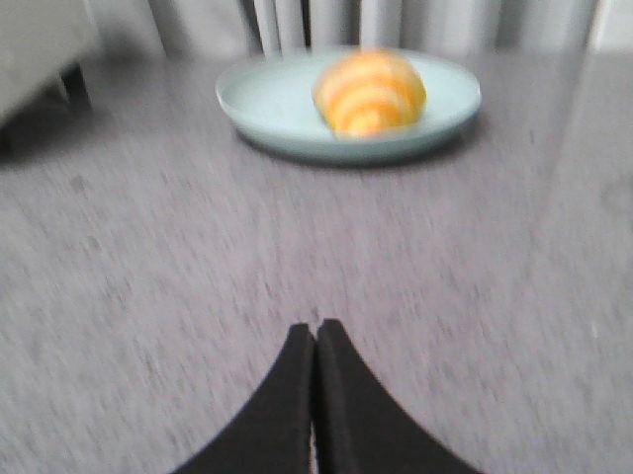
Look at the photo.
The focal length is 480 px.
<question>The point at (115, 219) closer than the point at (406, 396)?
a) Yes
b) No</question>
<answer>b</answer>
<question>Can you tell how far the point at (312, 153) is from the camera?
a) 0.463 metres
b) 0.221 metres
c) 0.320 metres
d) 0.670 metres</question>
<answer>c</answer>
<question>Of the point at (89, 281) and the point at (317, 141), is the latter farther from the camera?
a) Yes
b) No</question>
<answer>a</answer>
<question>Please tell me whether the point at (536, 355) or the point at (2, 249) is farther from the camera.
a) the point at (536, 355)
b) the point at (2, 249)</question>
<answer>b</answer>
